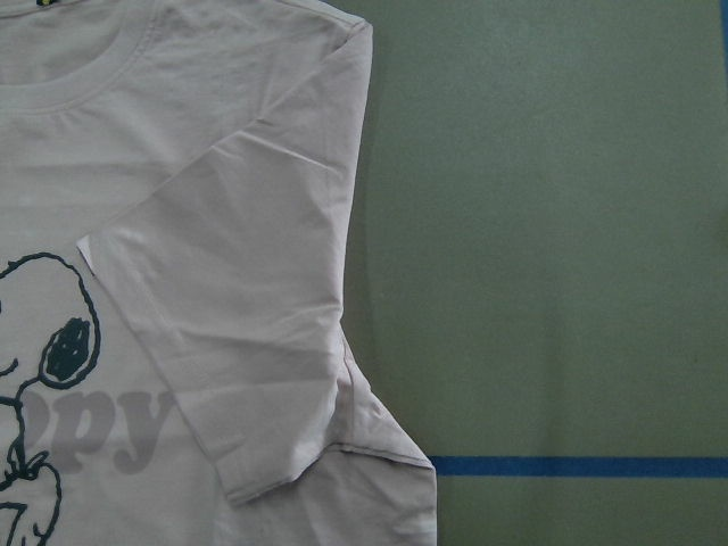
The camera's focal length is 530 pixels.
Give the depth of pixel column 567, row 104 relative to the camera. Measure in mm. No need to be exact. Answer in a sentence.
The depth of pixel column 567, row 104 is 291 millimetres.
Find the depth of pixel column 17, row 297. Measure in mm. No need to be exact. Answer in a sentence.
Relative to the camera, pixel column 17, row 297 sits at a depth of 307 millimetres.
What's the distance from my viewpoint to pixel column 109, row 505 in mm? No need to be exact. Answer in a sentence.
In this image, the depth of pixel column 109, row 505 is roughly 284 millimetres.
Can you measure pixel column 109, row 505 to pixel column 317, row 183 in mm? No need to be exact. Answer in a sentence.
Pixel column 109, row 505 and pixel column 317, row 183 are 210 millimetres apart.
